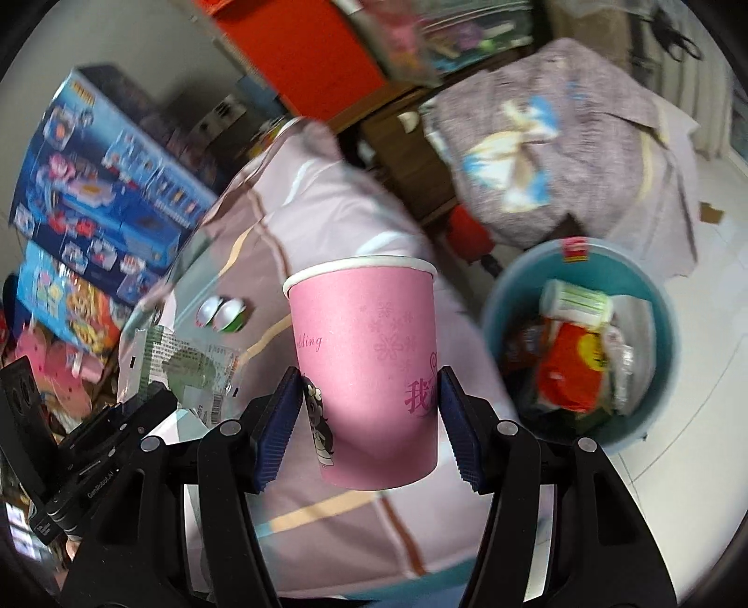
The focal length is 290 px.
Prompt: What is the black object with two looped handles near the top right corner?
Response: A pair of scissors

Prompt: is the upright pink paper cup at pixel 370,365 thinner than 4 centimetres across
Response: no

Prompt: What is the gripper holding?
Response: A pink paper cup

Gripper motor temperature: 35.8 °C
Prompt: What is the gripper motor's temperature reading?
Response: 35.8 °C

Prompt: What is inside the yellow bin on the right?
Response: The bin is actually teal, and it has some trash in it, including something red.

